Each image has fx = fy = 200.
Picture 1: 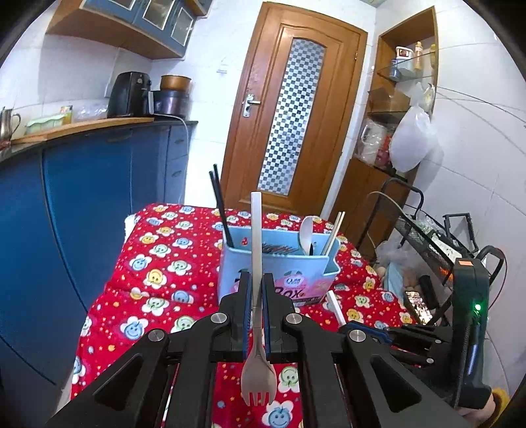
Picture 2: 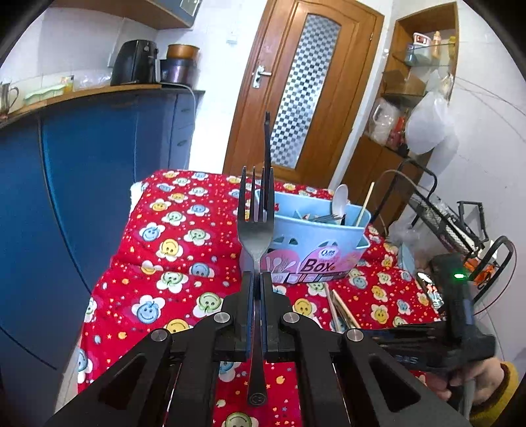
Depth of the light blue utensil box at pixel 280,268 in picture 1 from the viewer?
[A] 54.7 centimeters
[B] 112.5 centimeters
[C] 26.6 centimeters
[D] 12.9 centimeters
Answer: C
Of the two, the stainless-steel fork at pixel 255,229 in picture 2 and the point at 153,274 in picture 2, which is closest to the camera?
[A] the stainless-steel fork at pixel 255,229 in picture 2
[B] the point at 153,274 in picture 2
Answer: A
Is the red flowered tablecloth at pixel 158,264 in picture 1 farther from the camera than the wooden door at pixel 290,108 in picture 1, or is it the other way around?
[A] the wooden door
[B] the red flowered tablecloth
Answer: A
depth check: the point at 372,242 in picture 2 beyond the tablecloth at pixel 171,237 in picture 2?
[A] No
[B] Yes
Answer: B
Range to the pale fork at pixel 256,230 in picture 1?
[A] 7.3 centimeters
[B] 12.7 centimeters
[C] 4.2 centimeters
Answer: B
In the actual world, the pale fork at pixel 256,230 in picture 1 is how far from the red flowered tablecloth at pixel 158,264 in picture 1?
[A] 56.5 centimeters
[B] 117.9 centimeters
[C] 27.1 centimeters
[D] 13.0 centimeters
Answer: C
